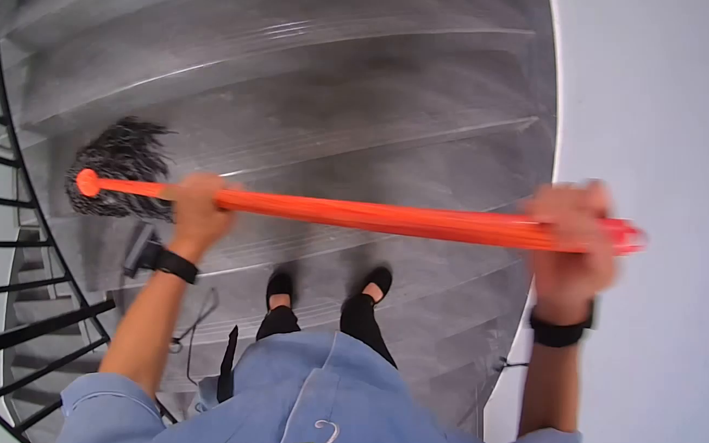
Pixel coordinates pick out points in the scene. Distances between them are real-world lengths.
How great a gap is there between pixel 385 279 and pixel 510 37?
3.085 feet

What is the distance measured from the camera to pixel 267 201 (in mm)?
347

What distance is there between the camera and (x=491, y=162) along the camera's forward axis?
115.0 centimetres

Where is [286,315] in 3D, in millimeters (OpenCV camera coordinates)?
(-215, 311, 1046)

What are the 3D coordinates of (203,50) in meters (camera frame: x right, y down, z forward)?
(-0.397, -0.455, 0.739)

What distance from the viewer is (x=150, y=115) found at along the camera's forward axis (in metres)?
0.808

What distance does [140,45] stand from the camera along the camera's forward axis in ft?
2.224

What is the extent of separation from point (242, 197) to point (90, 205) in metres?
0.726

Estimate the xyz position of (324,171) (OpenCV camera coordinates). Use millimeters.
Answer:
(-87, -142, 946)

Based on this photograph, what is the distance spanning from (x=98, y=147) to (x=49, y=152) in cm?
21.7

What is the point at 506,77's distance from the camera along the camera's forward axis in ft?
3.184

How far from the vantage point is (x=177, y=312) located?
34.4 centimetres

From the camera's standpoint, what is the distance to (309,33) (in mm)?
784

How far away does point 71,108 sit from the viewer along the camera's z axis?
2.191 feet

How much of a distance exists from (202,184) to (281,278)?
2.615ft

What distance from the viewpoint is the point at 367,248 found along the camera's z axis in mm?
1145
